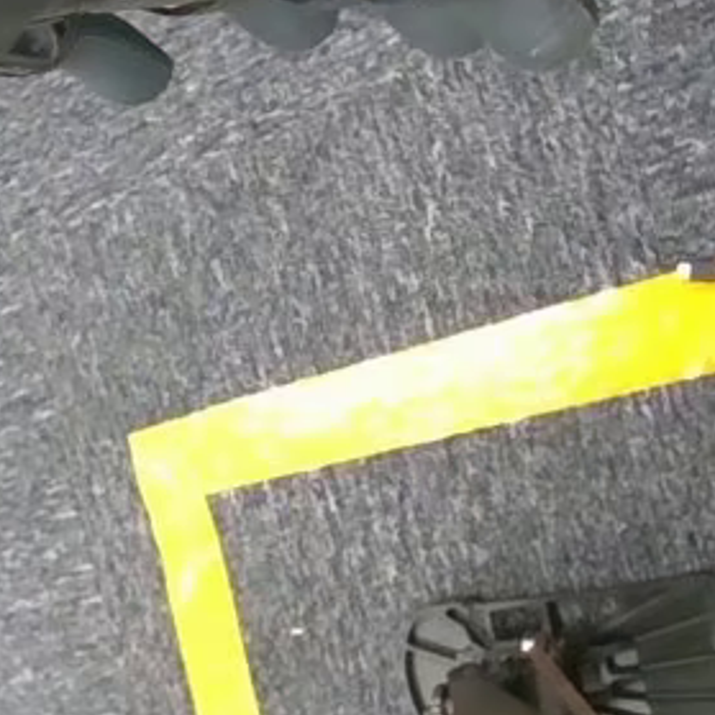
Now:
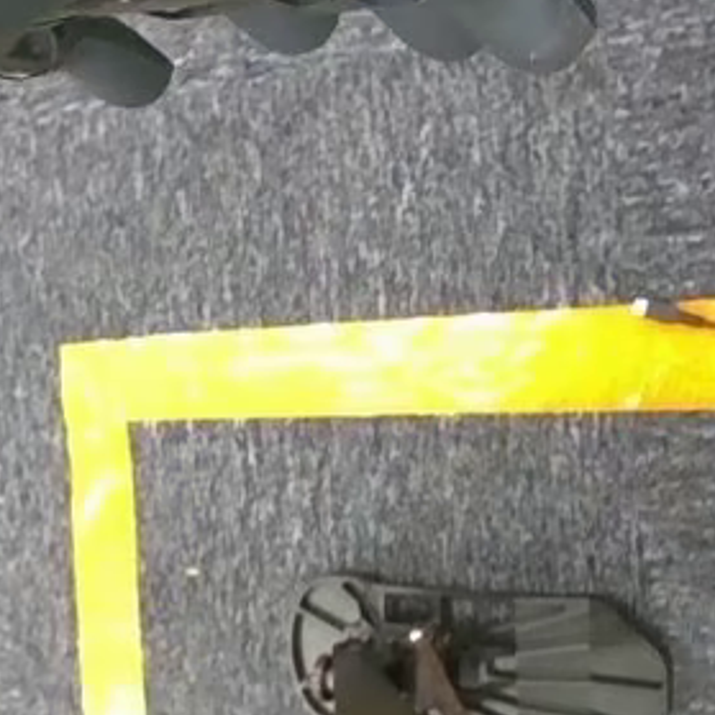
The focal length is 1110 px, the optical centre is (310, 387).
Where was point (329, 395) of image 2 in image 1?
[396, 427]
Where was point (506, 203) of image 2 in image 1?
[530, 200]
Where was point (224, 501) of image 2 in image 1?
[314, 554]
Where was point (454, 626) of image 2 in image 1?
[566, 631]
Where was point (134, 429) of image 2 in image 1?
[214, 501]
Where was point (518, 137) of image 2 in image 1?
[528, 133]
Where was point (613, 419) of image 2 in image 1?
[682, 388]
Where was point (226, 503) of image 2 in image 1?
[317, 556]
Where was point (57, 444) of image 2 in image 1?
[143, 532]
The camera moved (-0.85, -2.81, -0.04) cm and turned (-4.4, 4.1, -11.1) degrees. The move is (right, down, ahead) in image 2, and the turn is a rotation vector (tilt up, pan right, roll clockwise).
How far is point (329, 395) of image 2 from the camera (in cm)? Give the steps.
Same point in image 1: (396, 427)
Lens distortion: small
With the camera's turn undone = (396, 427) rotated by (4.4, -4.1, 11.1) degrees = (316, 350)
Shift in y = 350 - 395 = -45 px
Pixels from centre = 350 - 387 = -37 px
Depth = (focal length * move down - pixels from centre * move ahead) / shift = (1110 * (-2.81) - (-37) * (-0.04)) / (-45) = (-3119.1 - 1.48) / (-45) = -3120.58 / (-45) = 69.3 cm
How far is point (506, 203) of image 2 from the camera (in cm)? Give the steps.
Same point in image 1: (530, 200)
Lens distortion: small
With the camera's turn undone = (530, 200) rotated by (4.4, -4.1, 11.1) degrees = (492, 153)
Shift in y = 153 - 203 = -50 px
Pixels from centre = 153 - 387 = -234 px
Depth = (focal length * move down - pixels from centre * move ahead) / shift = (1110 * (-2.81) - (-234) * (-0.04)) / (-50) = (-3119.1 - 9.36) / (-50) = -3128.46 / (-50) = 62.6 cm
